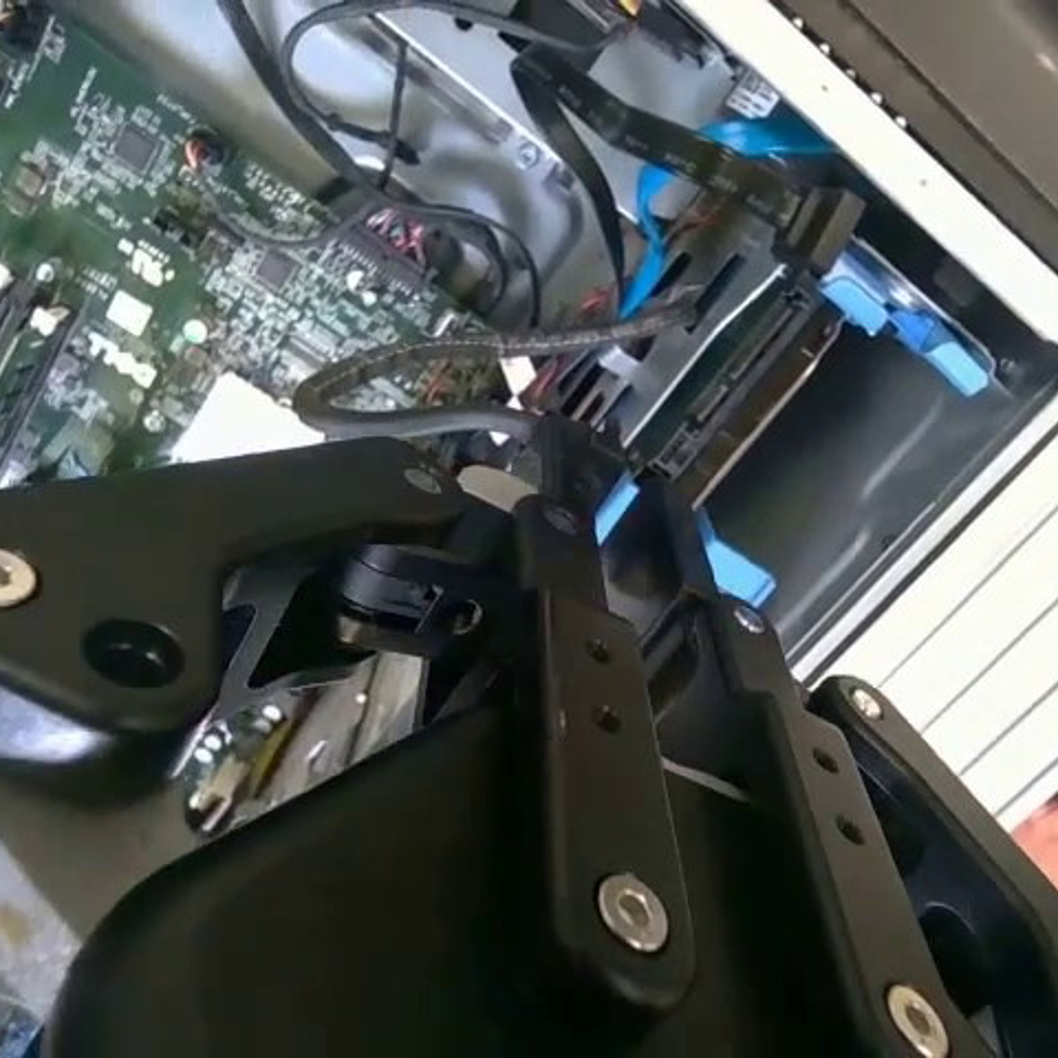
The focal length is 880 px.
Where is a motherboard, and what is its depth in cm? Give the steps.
Position in the image: (71, 214)
Endpoints: (131, 63), (174, 446)
Apparent size = sqrt((174 - 131)^2 + (446 - 63)^2) = 385 px
Actual size: about 13.4 cm
Distance from the camera = focal length * actual size / apparent size = 880 * 13.4 / 385 = 30.6 cm
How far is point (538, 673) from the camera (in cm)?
8.8
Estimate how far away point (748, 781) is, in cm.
9.7
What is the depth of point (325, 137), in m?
0.302
